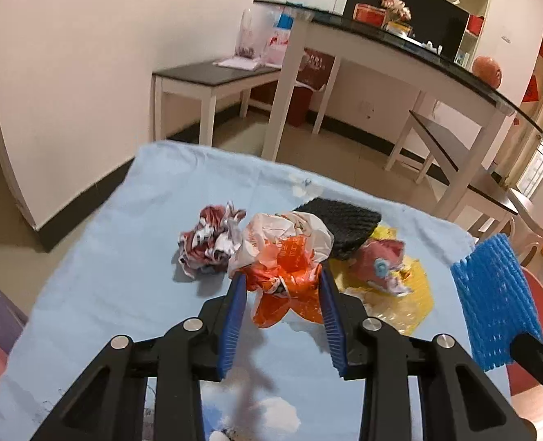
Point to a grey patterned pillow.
not in frame

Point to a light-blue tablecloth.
(118, 270)

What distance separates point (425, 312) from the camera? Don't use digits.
two hundred fifteen millimetres

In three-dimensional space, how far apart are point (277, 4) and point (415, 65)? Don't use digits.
three hundred sixty-five millimetres

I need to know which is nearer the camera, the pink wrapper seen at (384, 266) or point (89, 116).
the pink wrapper seen at (384, 266)

